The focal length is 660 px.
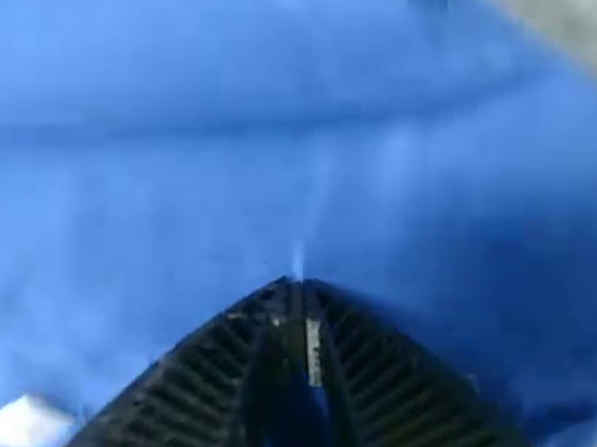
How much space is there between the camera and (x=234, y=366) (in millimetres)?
105

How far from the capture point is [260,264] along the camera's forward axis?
13.5 cm

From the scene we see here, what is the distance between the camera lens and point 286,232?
13.0cm

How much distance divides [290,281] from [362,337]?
0.025 meters

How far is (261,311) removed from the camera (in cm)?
12.1

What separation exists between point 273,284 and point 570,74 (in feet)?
0.220

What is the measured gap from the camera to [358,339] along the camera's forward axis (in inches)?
4.40

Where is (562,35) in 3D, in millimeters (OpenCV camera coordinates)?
(44, -32, 107)

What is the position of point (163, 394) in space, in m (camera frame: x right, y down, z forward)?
(-0.020, 0.025, 0.099)

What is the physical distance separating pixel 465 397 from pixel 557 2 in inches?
2.57

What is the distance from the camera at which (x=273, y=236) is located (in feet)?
0.430

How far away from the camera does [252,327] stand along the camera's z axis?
116 mm

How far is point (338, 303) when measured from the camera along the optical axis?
123mm

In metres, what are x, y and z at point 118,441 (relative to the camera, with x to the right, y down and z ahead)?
(-0.024, 0.029, 0.091)

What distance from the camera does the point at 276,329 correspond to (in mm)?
118

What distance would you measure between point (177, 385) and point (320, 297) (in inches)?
1.40
